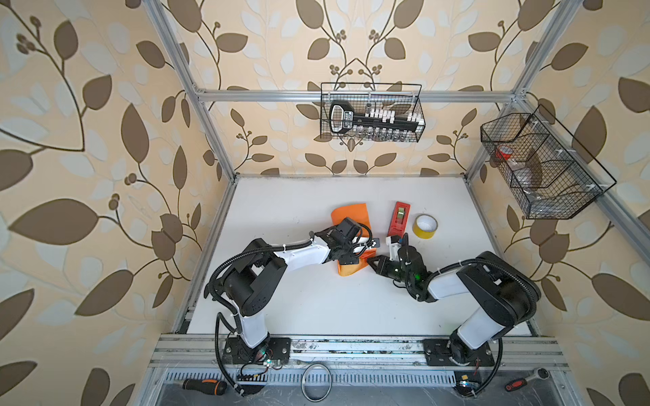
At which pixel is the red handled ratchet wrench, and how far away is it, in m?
(543, 373), 0.707 m
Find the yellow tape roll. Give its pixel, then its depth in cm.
(425, 226), 103.1 cm
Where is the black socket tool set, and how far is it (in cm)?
(374, 123), 85.7 cm
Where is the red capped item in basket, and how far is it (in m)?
(501, 151), 0.883 m
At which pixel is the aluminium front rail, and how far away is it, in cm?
(170, 351), 77.1 cm
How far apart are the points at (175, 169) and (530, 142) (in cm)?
119.5
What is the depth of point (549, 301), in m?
0.803
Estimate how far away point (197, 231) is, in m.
0.976
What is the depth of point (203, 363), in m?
0.743
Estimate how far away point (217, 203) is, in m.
1.177
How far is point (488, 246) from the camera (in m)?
0.994
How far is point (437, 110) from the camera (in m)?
0.986
